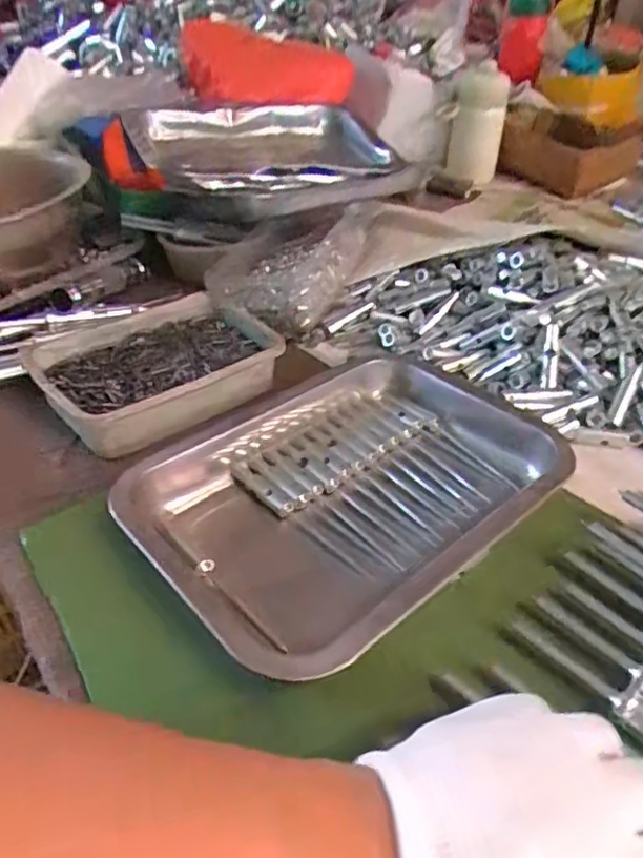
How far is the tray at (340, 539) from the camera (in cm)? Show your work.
Edge pixels: (234, 660), (534, 418)
Real size ≈ 25.2 cm
Size in pixels = √((534 - 234)² + (660 - 418)²) = 385 px
Focal length ≈ 630 px
Depth = focal length · real size / size in pixels = 630 · 25.2 / 385 = 41.2 cm
